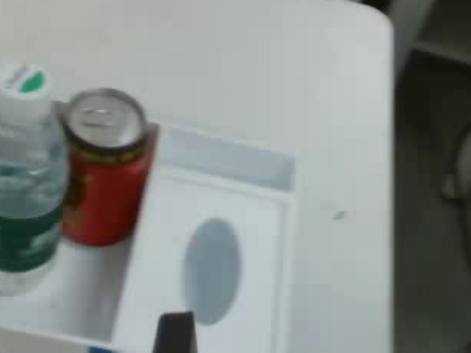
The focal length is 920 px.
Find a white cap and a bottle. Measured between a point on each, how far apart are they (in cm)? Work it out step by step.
White cap: pixel (23, 100), depth ~ 50.8 cm
Bottle: pixel (20, 161), depth ~ 53.8 cm
Gap across the image ~ 3.3 cm
Depth gap = 53.8 - 50.8 = 3.0 cm
Distance = sqrt(gap across the image**2 + depth gap**2) = sqrt(3.3**2 + 3.0**2) = 4.5 cm
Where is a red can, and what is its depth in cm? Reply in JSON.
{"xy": [104, 119], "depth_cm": 60.9}
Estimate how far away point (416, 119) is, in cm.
202.8
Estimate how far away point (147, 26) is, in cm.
85.3
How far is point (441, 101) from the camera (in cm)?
208.2
